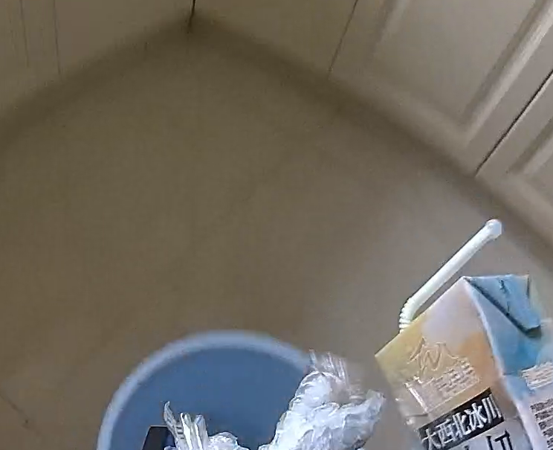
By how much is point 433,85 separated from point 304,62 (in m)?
0.312

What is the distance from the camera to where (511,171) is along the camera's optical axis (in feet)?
3.207

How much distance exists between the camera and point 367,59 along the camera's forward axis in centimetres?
100.8

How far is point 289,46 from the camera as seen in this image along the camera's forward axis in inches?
42.99

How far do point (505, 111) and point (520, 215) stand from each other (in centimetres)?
23.6

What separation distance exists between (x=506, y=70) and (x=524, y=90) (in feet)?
0.173

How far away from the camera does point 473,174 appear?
1.016 m

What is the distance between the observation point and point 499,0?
2.440 feet

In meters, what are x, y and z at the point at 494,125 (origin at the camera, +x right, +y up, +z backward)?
(0.468, 0.232, -0.933)

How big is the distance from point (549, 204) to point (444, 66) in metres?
0.387

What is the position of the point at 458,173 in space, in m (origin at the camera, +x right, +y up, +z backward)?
(0.405, 0.127, -1.000)

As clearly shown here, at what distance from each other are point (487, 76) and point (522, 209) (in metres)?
0.306

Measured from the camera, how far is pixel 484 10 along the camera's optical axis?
777mm

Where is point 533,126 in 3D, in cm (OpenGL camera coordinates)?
(53.5, 23.0, -87.5)

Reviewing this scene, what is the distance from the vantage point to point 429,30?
0.875 m

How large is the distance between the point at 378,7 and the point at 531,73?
12.97 inches

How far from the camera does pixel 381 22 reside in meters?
0.923

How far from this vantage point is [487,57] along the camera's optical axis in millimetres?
842
